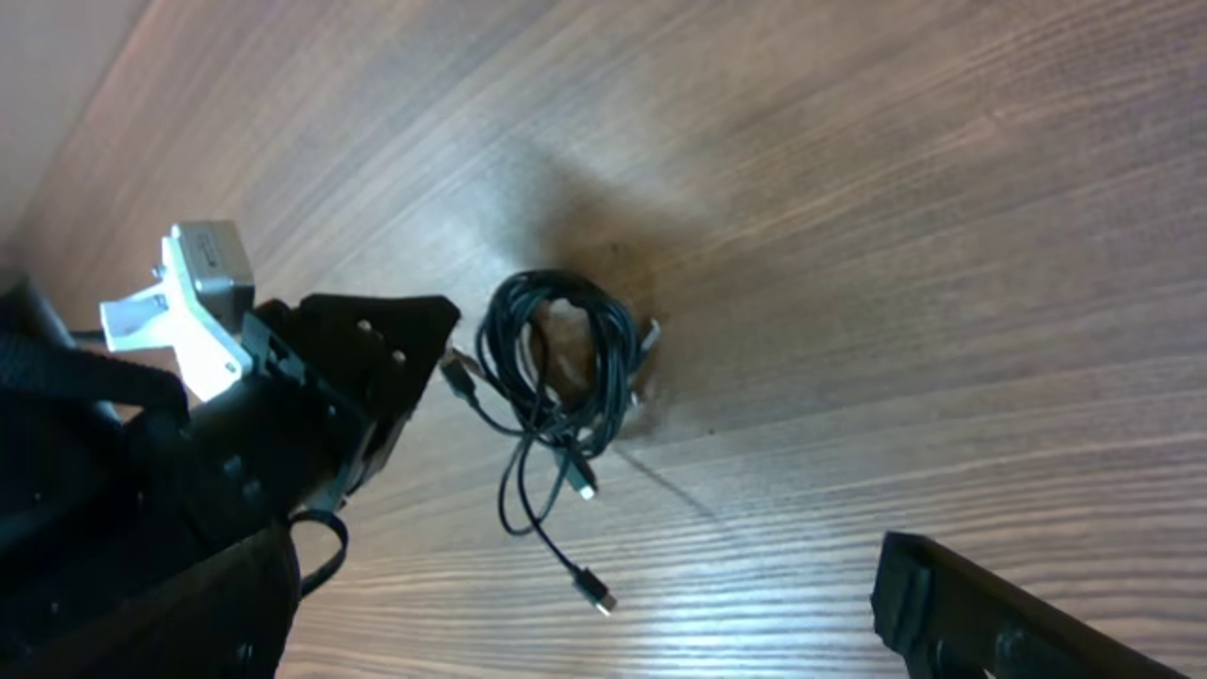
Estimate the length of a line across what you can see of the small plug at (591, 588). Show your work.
Physical size ≈ 3.2 cm
Edges: (575, 573), (614, 608)
Apparent size = √((614 − 575)² + (608 − 573)²) = 52 px
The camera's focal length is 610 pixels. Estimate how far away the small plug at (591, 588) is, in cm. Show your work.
Depth = focal length × physical size ÷ apparent size = 610 × 3.2 ÷ 52 = 37.5 cm
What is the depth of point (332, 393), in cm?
23.4
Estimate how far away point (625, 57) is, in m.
0.30
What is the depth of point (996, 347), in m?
0.24
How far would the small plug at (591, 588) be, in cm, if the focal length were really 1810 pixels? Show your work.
Depth = focal length × physical size ÷ apparent size = 1810 × 3.2 ÷ 52 = 111.4 cm
